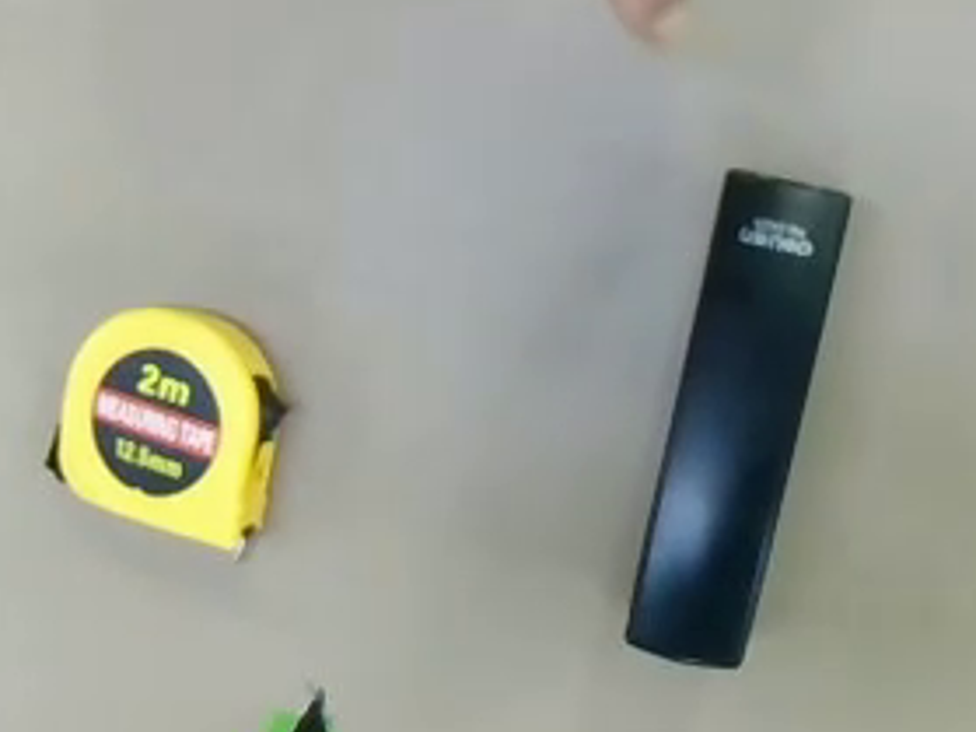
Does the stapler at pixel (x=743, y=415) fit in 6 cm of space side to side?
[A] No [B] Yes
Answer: [B]
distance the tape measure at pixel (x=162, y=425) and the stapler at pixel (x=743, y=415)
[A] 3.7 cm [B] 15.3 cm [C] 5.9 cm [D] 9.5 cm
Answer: [B]
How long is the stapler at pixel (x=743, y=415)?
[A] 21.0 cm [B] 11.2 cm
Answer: [B]
